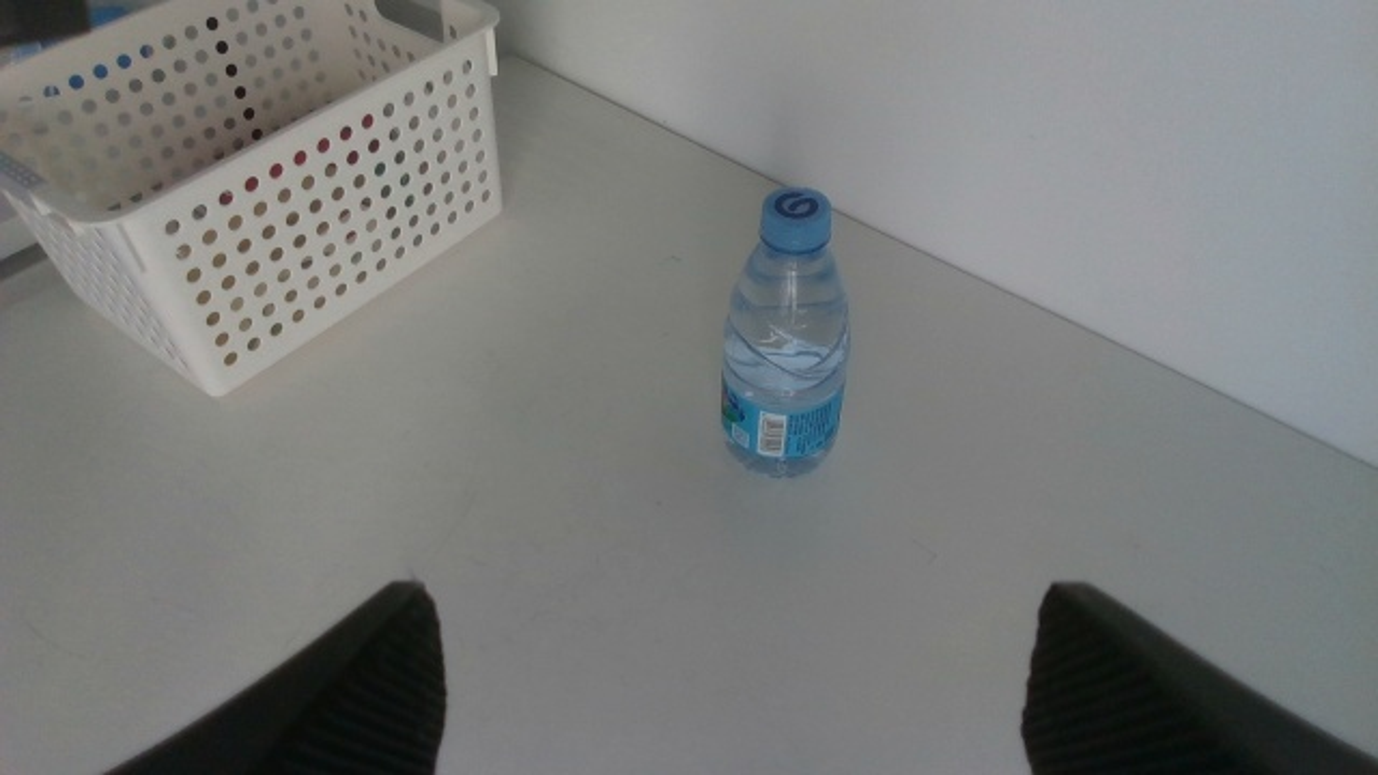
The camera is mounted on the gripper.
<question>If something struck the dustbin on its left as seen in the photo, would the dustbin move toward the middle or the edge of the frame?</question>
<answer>the middle</answer>
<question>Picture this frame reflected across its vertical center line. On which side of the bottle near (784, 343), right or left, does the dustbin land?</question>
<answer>right</answer>
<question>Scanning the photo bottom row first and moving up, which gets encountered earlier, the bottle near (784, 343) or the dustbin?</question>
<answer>the bottle</answer>
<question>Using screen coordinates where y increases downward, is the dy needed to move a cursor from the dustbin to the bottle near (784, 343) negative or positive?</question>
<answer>positive</answer>
